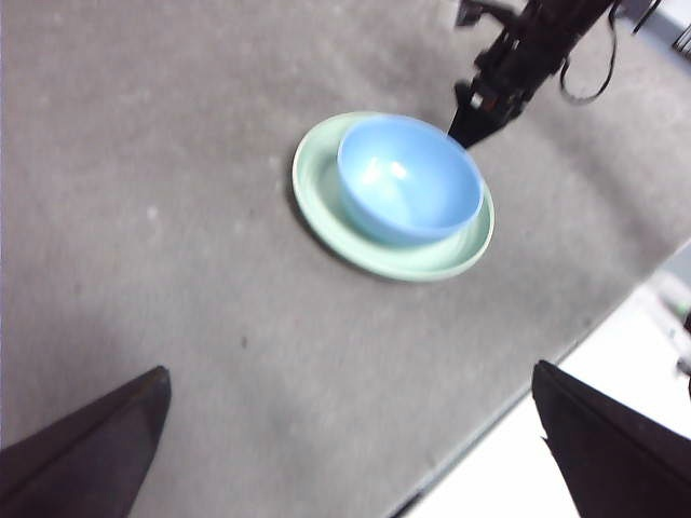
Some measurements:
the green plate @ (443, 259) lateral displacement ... right by 3.3 in
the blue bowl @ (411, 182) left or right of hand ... right
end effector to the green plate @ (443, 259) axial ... 12.9 in
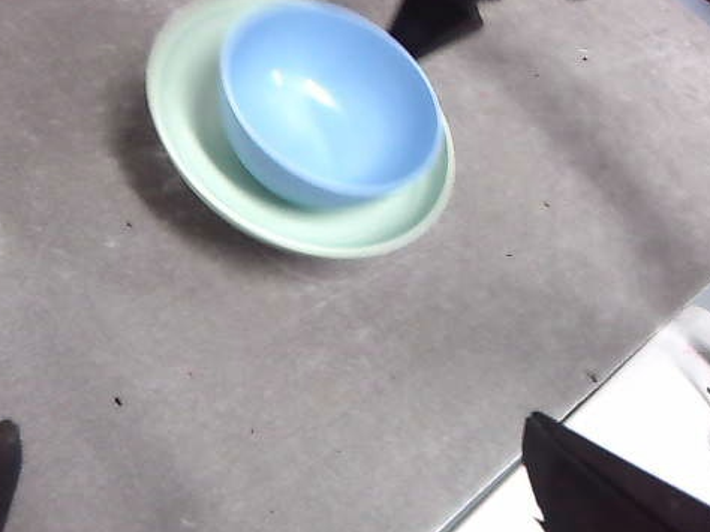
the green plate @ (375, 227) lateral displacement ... right by 2.5 in
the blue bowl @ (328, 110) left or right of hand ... right
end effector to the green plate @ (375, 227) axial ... 12.4 in
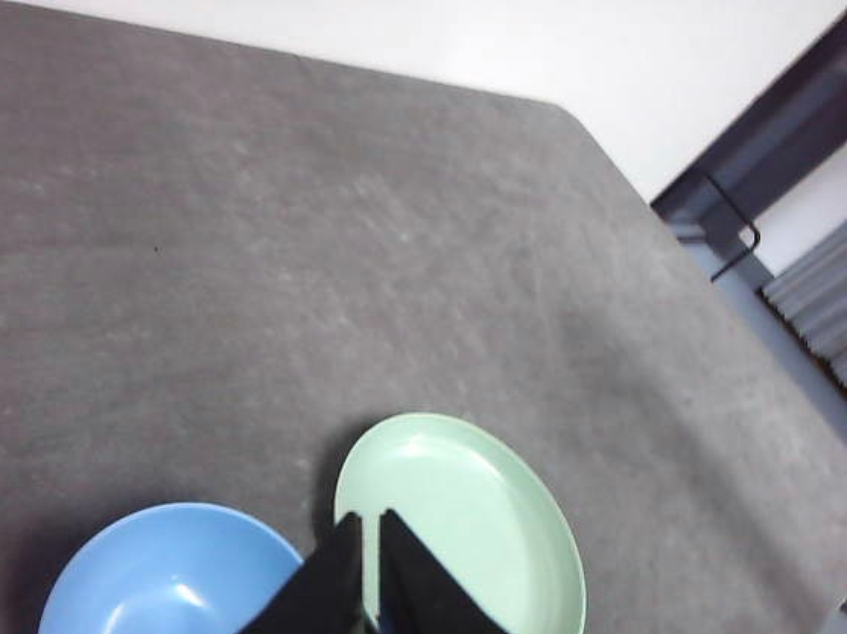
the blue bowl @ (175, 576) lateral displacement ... left by 4.2 in
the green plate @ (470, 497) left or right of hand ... right
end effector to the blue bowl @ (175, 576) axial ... 8.0 in
